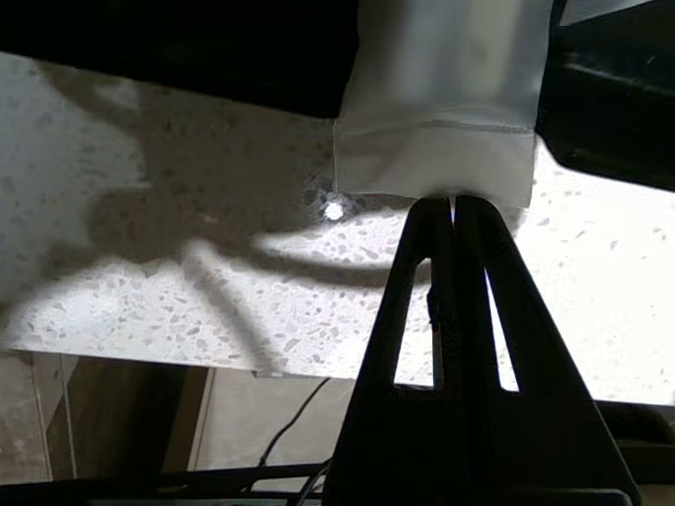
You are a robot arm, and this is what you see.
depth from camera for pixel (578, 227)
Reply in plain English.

Estimated at 17.3 cm.

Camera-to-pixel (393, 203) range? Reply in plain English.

Pixel (393, 203) sits about 16.8 cm away.

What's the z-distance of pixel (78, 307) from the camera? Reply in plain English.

The camera is 18.9 cm from pixel (78, 307).

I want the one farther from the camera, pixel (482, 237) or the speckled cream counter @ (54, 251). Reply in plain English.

The speckled cream counter @ (54, 251) is more distant.

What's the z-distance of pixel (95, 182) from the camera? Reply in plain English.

Pixel (95, 182) sits about 16.2 cm away.

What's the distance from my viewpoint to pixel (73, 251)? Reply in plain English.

17.5 cm, roughly.

